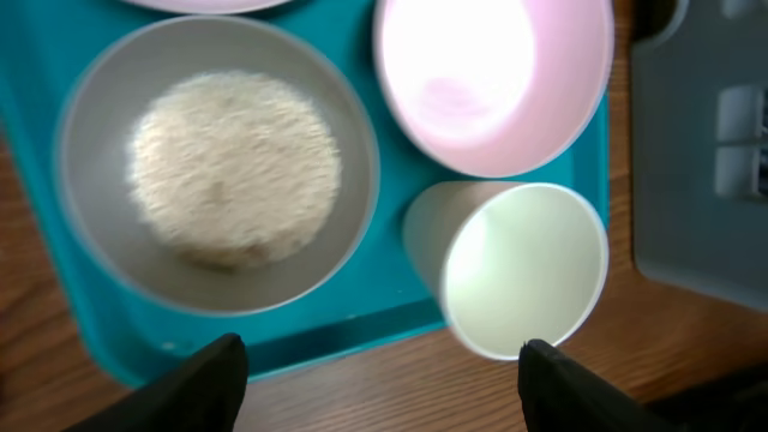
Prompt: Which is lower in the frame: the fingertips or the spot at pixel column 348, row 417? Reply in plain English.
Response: The spot at pixel column 348, row 417 is lower in the frame.

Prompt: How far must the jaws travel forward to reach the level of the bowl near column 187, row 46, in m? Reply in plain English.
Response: Projected onto the approach axis, the distance from the fingertips to the bowl near column 187, row 46 comes to 0.098 m.

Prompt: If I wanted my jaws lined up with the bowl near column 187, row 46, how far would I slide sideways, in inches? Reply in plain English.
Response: The left-right offset of the bowl near column 187, row 46 with respect to the end effector is 3.1 in left.

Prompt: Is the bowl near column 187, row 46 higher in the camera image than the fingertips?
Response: Yes.

